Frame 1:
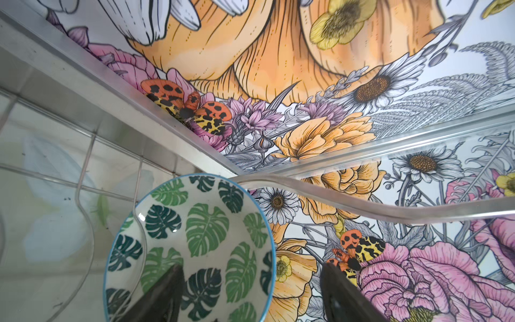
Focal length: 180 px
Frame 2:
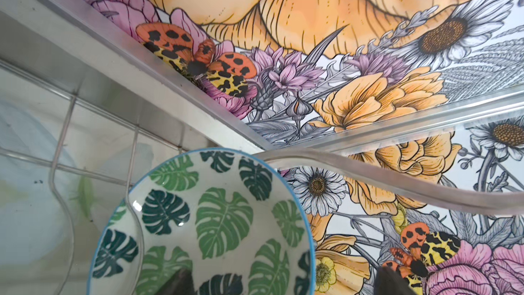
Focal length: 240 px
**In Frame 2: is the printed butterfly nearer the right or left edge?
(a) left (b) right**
a

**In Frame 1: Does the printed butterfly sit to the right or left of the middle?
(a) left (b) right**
a

